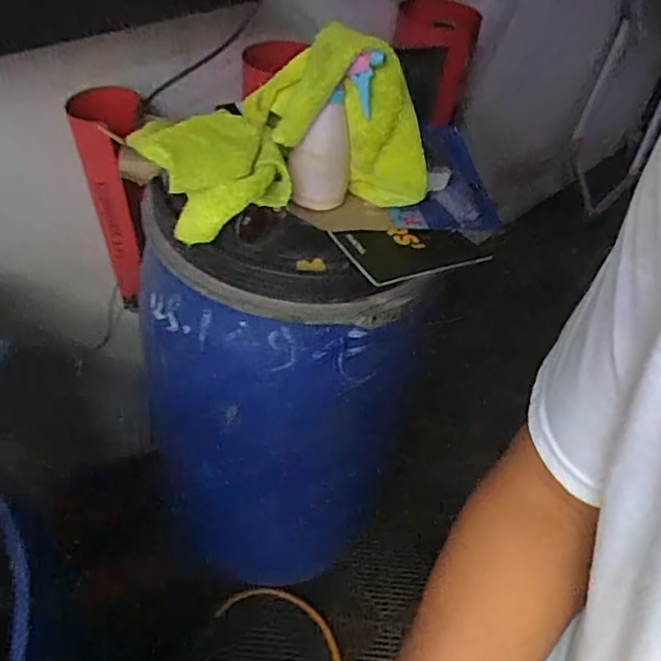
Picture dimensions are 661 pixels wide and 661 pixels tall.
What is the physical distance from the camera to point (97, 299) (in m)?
1.11

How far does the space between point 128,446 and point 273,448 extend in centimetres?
44.2

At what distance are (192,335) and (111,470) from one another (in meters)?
0.58

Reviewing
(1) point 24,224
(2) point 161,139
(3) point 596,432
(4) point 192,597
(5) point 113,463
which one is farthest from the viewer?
(4) point 192,597

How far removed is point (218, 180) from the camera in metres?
0.63

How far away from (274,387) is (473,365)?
302 mm

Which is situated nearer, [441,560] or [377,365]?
[441,560]

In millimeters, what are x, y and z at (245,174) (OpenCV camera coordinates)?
(-97, -179, 649)

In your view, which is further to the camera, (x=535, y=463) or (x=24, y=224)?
(x=24, y=224)

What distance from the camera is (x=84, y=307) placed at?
1.13m

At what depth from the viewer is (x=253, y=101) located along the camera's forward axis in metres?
0.69

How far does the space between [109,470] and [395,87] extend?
3.034 feet

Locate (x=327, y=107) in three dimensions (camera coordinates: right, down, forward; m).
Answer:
(-0.004, -0.259, 0.660)

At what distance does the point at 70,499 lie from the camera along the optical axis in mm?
1157

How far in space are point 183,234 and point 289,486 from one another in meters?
0.48

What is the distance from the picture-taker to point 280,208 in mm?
671

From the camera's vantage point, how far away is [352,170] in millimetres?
723

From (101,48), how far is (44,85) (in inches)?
6.23

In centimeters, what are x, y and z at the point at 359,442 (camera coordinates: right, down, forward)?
(4.6, 17.7, 89.6)

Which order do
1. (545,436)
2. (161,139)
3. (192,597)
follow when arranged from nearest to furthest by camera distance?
(545,436), (161,139), (192,597)

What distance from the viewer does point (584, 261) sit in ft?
2.71

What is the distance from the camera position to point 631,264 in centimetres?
28.0

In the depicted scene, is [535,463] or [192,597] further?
[192,597]
